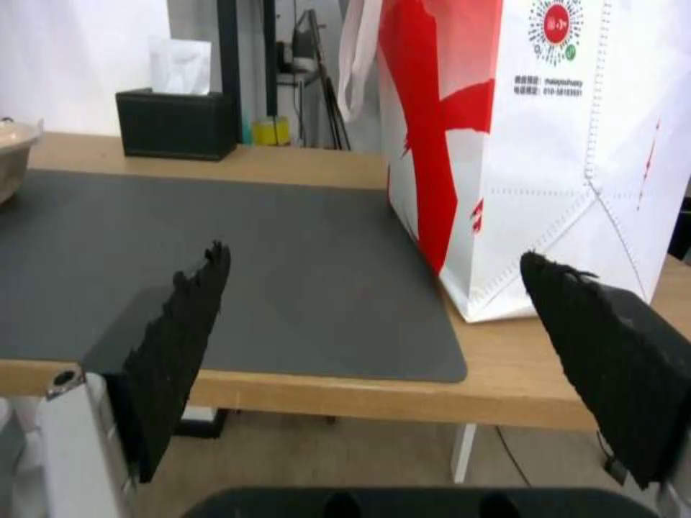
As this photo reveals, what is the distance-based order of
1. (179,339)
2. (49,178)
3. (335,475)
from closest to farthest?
1. (179,339)
2. (49,178)
3. (335,475)

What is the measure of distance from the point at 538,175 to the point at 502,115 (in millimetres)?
52

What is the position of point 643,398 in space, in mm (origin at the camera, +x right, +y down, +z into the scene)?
(70, 25, 81)

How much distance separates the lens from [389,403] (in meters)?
0.270

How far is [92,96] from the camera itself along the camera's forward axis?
0.830 metres

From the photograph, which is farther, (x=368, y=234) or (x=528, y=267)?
(x=368, y=234)

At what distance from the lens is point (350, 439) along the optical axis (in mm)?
1278

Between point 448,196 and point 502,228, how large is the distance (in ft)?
0.165

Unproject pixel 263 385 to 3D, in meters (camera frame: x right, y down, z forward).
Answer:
(-0.066, 0.074, 0.273)

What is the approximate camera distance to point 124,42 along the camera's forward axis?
792mm

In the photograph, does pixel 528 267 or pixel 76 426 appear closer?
pixel 76 426

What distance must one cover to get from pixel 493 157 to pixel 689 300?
32.5cm

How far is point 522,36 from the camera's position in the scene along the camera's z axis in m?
0.252

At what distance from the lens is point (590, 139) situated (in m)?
0.279

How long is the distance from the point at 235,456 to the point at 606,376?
4.236ft

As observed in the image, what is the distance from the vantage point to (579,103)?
0.270 metres

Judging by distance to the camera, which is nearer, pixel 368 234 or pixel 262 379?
pixel 262 379

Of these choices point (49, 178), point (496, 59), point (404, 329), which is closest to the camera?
point (496, 59)

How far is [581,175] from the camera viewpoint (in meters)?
0.288

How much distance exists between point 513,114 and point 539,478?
1.240 meters

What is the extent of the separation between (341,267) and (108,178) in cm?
45.7

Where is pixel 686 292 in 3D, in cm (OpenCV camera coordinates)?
(41.2, 3.0, 41.7)

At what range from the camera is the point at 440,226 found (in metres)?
0.327
